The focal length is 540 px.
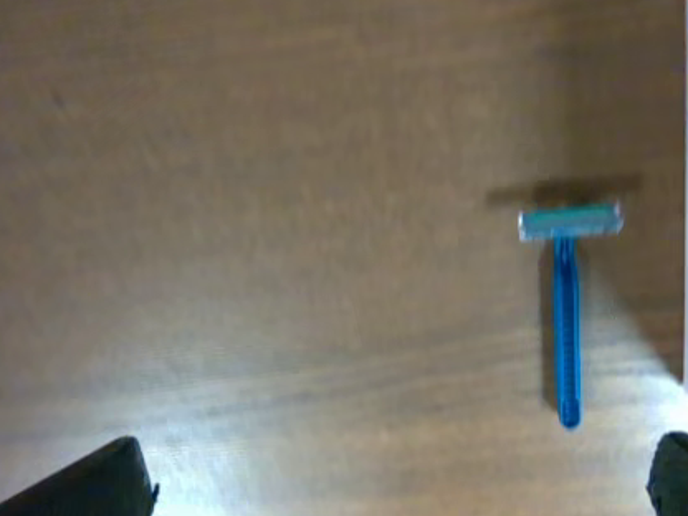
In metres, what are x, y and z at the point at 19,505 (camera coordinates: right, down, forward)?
(-0.041, 0.032, 0.072)

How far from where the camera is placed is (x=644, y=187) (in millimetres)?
228

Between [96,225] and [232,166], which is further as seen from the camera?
[96,225]

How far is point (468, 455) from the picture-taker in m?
0.28

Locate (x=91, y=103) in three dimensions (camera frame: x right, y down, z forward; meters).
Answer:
(-0.114, -0.070, 0.261)

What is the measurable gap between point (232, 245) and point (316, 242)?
0.137 ft

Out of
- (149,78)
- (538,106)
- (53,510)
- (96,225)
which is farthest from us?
(96,225)

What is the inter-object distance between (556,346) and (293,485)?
167 millimetres

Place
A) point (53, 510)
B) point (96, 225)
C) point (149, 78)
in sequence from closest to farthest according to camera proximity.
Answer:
point (53, 510) → point (149, 78) → point (96, 225)

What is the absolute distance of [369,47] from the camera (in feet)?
0.76

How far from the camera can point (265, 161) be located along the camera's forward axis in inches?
10.04

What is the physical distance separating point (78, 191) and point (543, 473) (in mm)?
279

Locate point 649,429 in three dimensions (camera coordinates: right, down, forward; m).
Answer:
(0.160, 0.090, 0.261)

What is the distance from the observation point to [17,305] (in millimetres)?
300

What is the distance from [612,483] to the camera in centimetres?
27.4

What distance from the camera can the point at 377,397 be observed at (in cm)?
28.1

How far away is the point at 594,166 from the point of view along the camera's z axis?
230 mm

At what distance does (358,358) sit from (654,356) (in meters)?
0.15

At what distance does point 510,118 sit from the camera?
0.756 ft

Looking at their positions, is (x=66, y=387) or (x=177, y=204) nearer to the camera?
(x=177, y=204)

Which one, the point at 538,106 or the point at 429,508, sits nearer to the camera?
the point at 538,106

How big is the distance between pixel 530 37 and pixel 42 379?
0.998ft

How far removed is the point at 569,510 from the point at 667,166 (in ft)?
0.63
